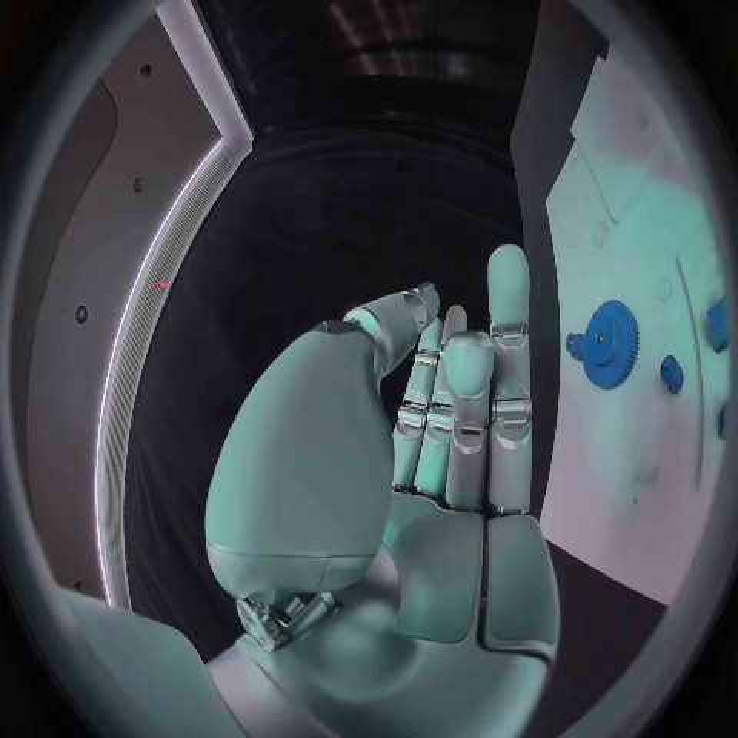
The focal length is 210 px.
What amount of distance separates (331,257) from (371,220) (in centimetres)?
16.3

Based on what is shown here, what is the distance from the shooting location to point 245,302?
25.76 inches

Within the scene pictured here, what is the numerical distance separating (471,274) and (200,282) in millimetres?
1103

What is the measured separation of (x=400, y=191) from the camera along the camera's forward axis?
61.9 centimetres

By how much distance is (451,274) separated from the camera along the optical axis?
55.5 cm

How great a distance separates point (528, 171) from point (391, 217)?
1.350 ft

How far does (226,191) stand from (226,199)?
0.083m

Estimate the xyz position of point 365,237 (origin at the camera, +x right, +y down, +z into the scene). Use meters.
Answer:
(-0.022, -0.330, 0.602)

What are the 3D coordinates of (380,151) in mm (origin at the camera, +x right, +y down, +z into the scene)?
(34, -725, 688)

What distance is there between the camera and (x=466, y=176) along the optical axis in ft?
1.956

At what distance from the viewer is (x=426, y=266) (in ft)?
1.795

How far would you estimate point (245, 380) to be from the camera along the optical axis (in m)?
0.598

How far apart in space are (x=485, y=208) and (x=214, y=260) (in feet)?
3.638

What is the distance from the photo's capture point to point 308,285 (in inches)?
23.96

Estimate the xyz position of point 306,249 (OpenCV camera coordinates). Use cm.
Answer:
(-21.8, -32.2, 63.8)

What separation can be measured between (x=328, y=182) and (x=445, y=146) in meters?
0.499

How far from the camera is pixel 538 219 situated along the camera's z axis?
279 mm

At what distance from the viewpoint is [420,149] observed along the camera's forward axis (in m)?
0.659
